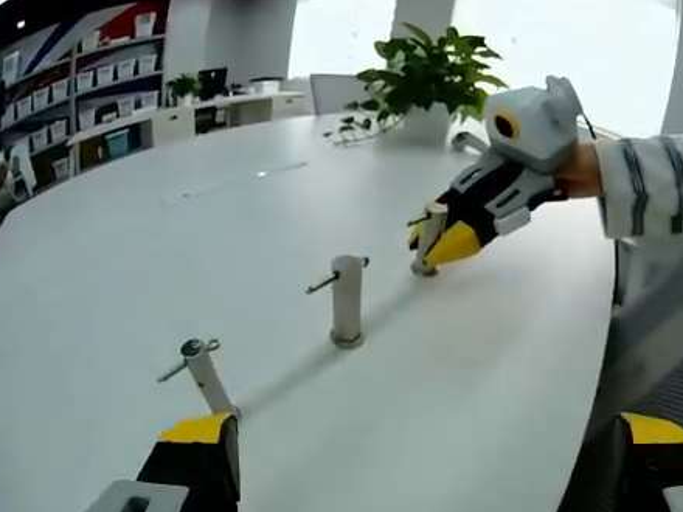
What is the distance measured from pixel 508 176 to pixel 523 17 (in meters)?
2.520

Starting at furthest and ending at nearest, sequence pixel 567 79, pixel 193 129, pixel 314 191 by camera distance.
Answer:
pixel 193 129 > pixel 314 191 > pixel 567 79

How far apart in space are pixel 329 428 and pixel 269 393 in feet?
0.154

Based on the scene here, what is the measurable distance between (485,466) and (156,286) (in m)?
0.317

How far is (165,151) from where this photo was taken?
2.700 ft

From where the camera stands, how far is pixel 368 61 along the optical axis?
2977 mm

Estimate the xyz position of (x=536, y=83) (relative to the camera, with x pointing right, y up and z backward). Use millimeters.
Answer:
(1337, 1326, -1859)

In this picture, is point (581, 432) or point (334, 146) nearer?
point (581, 432)

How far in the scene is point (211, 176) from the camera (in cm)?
58.1

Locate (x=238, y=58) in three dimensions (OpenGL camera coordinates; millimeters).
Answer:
(-1981, 3366, -4758)

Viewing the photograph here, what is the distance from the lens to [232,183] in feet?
1.776

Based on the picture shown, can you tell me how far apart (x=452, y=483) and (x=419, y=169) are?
58.6 cm

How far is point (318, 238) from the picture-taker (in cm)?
37.0

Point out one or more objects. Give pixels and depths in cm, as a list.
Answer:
- potted plant (429, 72): 76.4 cm

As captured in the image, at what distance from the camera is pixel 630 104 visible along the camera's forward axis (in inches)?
54.45

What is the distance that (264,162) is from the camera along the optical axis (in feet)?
2.145

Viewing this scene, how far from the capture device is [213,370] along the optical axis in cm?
15.3

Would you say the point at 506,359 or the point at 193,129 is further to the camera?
the point at 193,129
